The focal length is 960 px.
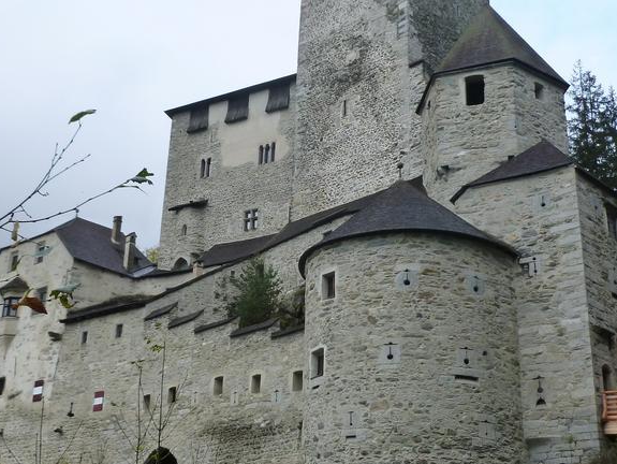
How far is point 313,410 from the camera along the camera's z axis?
19.8 metres

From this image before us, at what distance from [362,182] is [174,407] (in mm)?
9962

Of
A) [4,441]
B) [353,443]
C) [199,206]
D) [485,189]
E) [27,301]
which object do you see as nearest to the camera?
[27,301]

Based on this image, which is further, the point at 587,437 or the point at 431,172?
the point at 431,172

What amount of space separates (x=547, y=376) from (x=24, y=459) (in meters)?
18.3

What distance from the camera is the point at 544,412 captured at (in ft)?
64.0

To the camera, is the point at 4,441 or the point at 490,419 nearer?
the point at 490,419

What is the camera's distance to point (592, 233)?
21.3 meters

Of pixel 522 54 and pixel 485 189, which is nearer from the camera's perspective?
pixel 485 189

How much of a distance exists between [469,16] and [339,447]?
20678 mm

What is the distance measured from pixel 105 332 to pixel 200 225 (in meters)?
8.10

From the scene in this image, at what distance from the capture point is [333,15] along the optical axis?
35.1 m

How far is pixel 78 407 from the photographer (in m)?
30.0

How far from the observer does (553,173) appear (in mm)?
21876

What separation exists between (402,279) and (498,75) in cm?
852

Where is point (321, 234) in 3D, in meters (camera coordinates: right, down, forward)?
(0.37, 0.07, 27.40)

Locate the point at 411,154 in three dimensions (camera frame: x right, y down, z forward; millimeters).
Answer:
(3226, -2440, 30059)

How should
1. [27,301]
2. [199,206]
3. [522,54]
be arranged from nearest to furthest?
[27,301] < [522,54] < [199,206]

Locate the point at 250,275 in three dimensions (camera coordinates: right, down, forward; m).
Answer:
(-1.63, 1.22, 26.98)

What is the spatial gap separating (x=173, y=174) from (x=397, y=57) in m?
12.1

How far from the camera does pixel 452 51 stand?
90.3 ft

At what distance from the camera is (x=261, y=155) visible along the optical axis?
37485 mm

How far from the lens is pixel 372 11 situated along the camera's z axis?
33.6m
